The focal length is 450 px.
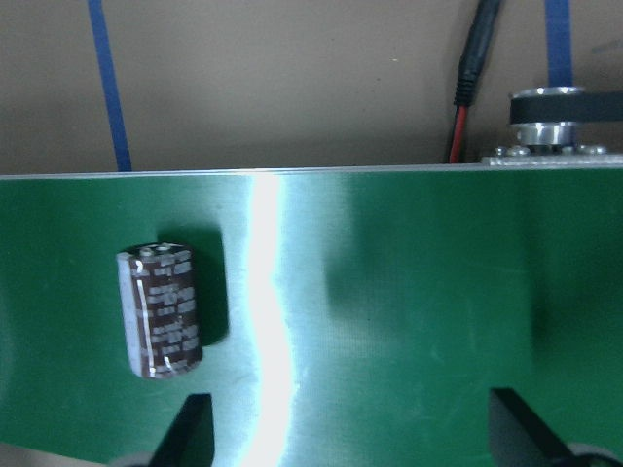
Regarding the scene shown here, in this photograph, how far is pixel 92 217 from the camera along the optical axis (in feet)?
0.68

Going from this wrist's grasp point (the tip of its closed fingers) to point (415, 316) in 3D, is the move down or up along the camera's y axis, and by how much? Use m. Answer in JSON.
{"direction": "up", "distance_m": 0.027}

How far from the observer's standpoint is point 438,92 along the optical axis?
0.720ft

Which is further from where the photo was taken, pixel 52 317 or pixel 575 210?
pixel 52 317

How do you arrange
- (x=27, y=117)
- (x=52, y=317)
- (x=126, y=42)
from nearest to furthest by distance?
(x=52, y=317) → (x=126, y=42) → (x=27, y=117)

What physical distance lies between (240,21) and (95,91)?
0.10m

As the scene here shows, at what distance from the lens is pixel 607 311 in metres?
0.15

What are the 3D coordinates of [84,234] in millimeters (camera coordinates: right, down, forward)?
(-110, 2, 212)

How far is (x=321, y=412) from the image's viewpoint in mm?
193

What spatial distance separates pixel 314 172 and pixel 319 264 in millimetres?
37

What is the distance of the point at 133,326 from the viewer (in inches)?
7.37

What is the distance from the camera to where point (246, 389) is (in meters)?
0.20

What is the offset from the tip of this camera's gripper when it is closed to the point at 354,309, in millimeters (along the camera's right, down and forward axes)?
(4, -28, 21)

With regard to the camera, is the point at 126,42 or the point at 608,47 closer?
the point at 608,47

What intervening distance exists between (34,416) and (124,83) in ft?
0.64

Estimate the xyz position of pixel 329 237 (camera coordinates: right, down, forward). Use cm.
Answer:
(0.5, 0.3, 17.8)

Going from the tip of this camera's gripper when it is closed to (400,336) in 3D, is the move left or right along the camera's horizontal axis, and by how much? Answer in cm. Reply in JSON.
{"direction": "right", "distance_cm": 2.2}

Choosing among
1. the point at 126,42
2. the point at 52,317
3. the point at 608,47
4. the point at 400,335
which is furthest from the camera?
the point at 126,42

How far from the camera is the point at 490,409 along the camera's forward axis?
0.14m

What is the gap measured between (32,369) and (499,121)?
10.67 inches

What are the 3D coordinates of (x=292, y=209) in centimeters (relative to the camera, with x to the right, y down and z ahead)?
(-1.0, -0.8, 18.0)

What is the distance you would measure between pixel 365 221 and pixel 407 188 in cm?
2.0

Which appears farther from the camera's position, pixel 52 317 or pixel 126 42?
pixel 126 42

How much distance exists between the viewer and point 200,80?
0.829 feet

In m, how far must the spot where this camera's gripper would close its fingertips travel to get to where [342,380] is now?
0.03

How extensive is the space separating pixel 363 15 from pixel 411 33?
26 millimetres

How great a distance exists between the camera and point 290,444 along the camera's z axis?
200 millimetres
